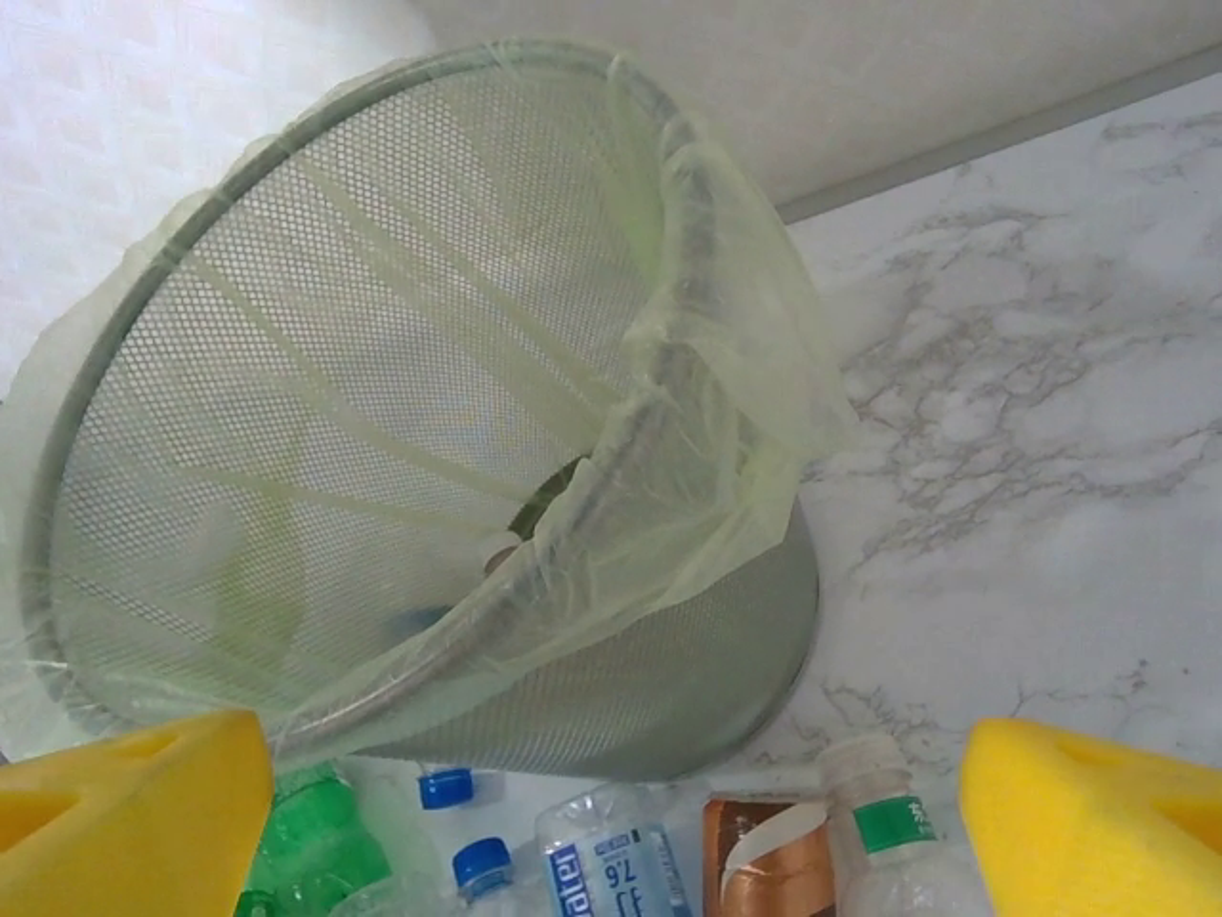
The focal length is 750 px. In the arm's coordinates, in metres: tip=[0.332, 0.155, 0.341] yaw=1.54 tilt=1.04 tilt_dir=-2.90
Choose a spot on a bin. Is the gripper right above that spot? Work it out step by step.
Bin: at (737, 631)
Spot straight below the gripper: (899, 876)
Offset right in the picture ≈ -0.035 m
Offset up in the picture ≈ 0.081 m
Picture right, in the arm's axes = (cos(yaw), sin(yaw)) = (cos(1.54), sin(1.54)) = (0.031, 1.000)
Picture up, in the arm's axes = (-sin(yaw), cos(yaw)) = (-1.000, 0.031)
Move = offset right × picture right + offset up × picture up = -0.035 × (0.031, 1.000) + 0.081 × (-1.000, 0.031) = (-0.082, -0.032) m
Goal = tip + move = (0.332, 0.155) + (-0.082, -0.032) = (0.250, 0.123) m
Distance to move = √((-0.082)² + (-0.032)²) = 0.088 m
Lined up (within 0.02 m)? 0.088 ≥ 0.02, so no
